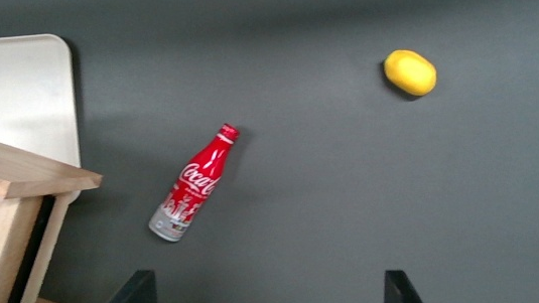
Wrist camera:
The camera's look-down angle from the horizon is 87°.
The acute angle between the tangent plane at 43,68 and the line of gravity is 89°.
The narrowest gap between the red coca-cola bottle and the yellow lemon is 0.23m.
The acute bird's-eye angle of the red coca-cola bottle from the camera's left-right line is 56°.
